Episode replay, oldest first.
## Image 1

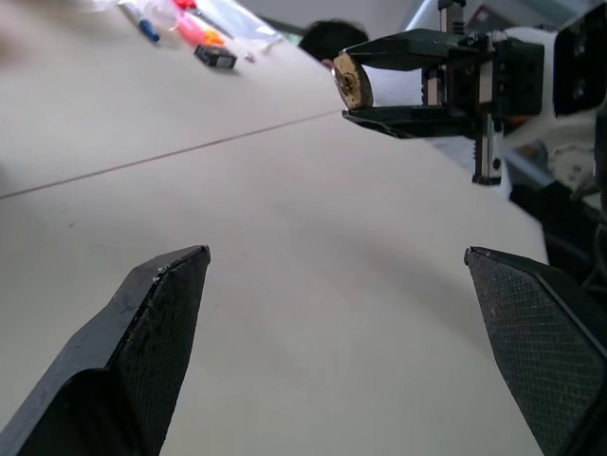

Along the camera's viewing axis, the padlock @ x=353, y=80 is 18.0cm out.
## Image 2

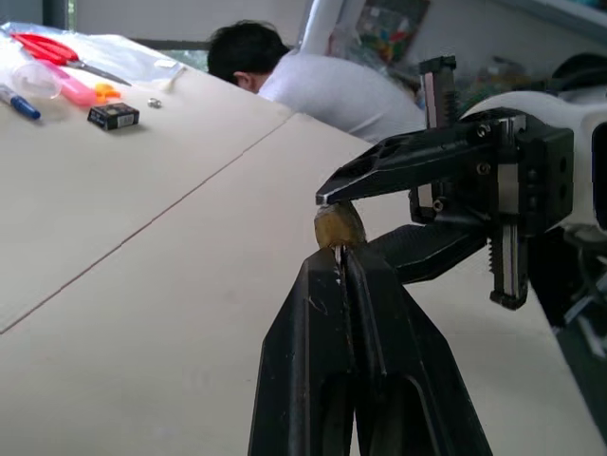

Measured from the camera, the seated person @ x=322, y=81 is 76.8cm away.
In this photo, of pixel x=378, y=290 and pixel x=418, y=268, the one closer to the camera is pixel x=378, y=290.
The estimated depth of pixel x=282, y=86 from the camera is 75.8cm.
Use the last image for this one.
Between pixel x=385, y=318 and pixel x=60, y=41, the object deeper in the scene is pixel x=60, y=41.
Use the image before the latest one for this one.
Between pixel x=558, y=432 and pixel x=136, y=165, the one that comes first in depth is pixel x=558, y=432.
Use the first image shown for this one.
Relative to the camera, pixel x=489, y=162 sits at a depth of 19.5cm.
